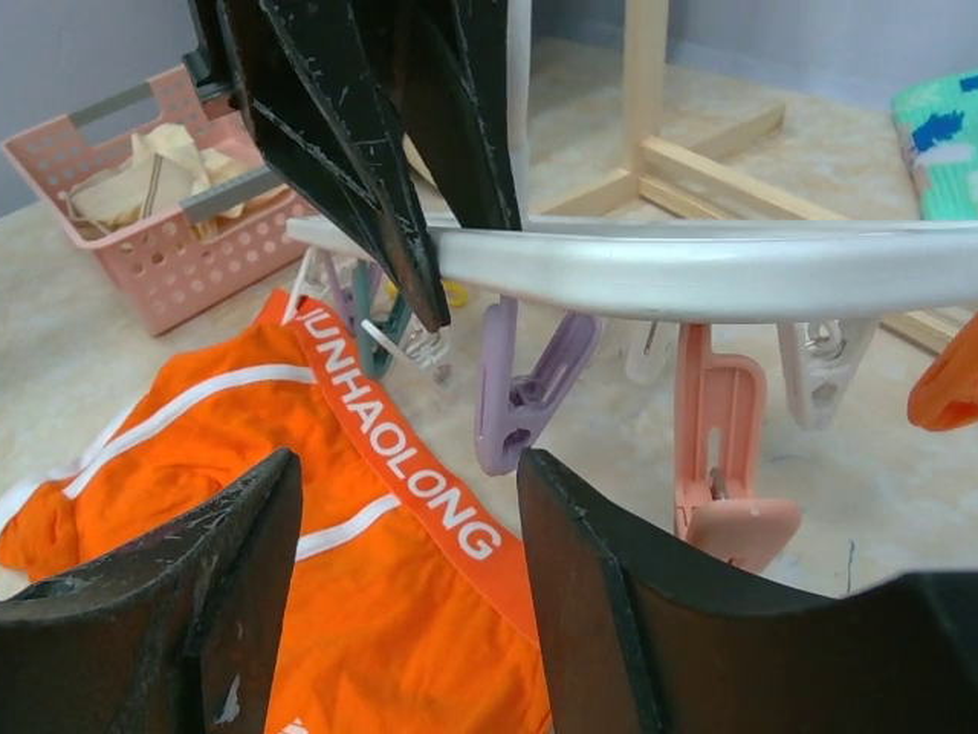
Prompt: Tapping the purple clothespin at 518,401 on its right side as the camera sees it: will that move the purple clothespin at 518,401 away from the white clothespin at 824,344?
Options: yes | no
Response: yes

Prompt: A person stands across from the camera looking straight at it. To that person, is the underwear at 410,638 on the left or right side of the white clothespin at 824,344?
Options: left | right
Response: right

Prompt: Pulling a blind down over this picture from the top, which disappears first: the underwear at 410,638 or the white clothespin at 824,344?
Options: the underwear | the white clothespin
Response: the white clothespin

